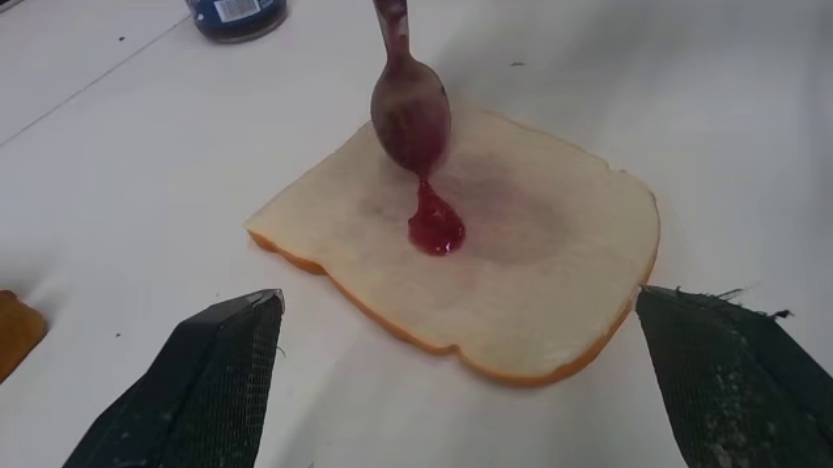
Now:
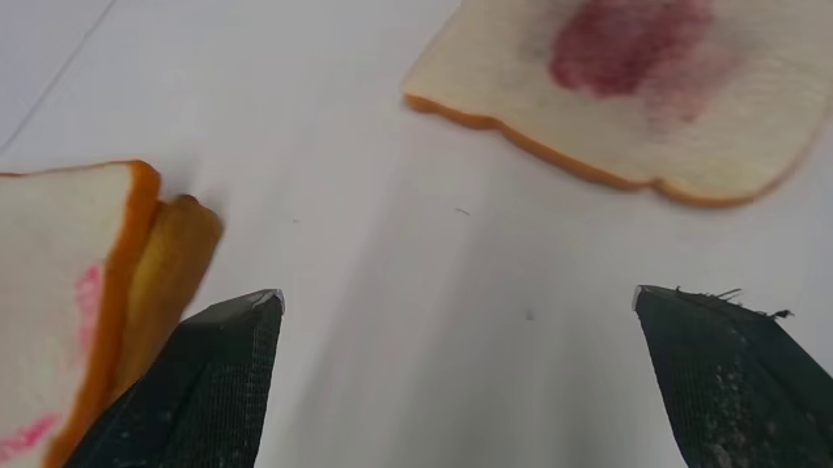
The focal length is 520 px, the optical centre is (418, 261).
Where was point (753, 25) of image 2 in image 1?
[572, 211]
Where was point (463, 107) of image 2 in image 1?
[294, 251]
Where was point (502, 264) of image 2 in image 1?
[290, 415]
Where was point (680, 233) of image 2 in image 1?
[471, 405]
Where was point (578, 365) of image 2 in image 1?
out of view
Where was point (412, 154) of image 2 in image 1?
[243, 290]
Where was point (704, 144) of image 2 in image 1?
[504, 316]
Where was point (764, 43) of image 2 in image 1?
[578, 228]
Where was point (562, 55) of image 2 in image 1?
[396, 215]
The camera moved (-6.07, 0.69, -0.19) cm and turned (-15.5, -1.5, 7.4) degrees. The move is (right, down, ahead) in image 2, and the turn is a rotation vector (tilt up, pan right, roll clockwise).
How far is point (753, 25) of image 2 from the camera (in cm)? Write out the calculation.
In image 1: (572, 211)
Lens distortion: small
With the camera's turn undone = (572, 211) rotated by (15.5, 1.5, -7.4) degrees = (581, 38)
Disparity in x = 581 − 753 = -172 px
Pixels from centre = 581 − 418 = 163 px
Depth = (focal length × move right − pixels from centre × move ahead) / disparity = (520 × (-6.07) − 163 × (-0.19)) / (-172) = (-3156.4 − (-30.97)) / (-172) = -3125.43 / (-172) = 18.2 cm
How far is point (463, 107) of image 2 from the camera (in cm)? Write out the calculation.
In image 1: (294, 251)
Lens distortion: small
With the camera's turn undone = (294, 251) rotated by (15.5, 1.5, -7.4) degrees = (294, 123)
Disparity in x = 294 − 463 = -169 px
Pixels from centre = 294 − 418 = -124 px
Depth = (focal length × move right − pixels from centre × move ahead) / disparity = (520 × (-6.07) − (-124) × (-0.19)) / (-169) = (-3156.4 − 23.56) / (-169) = -3179.96 / (-169) = 18.8 cm
